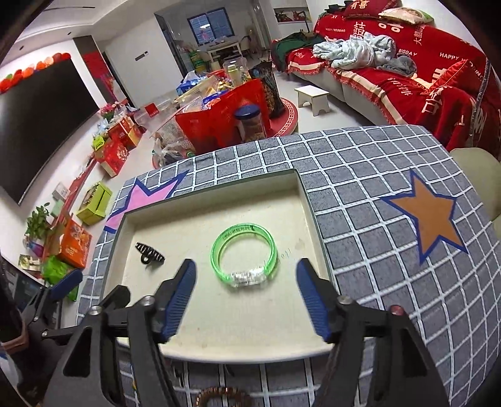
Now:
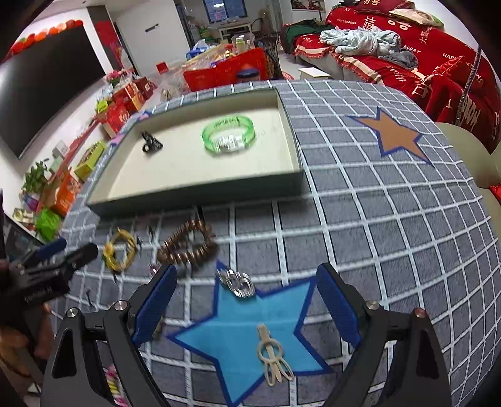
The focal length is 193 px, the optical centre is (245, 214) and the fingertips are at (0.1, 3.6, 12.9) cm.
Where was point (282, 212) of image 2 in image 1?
[314, 367]
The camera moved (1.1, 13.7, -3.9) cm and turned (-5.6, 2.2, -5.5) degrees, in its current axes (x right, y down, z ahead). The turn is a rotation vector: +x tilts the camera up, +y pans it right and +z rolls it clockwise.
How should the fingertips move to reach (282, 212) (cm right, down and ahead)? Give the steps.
In image 1: (314, 367)
Lens distortion: too large to triangulate
Depth by eye ≈ 18.4 cm
Right of the camera = (x − centre x) × depth / focal length = (282 − 245) × 18.4 / 193 = 3.5 cm
Down from the camera = (y − centre y) × depth / focal length = (212 − 214) × 18.4 / 193 = -0.2 cm
From the fingertips = (right, down, depth) − fingertips = (3.5, -0.2, 18.4) − (0.1, 3.6, 12.9) = (3.4, -3.8, 5.5) cm
Between the fingers? no
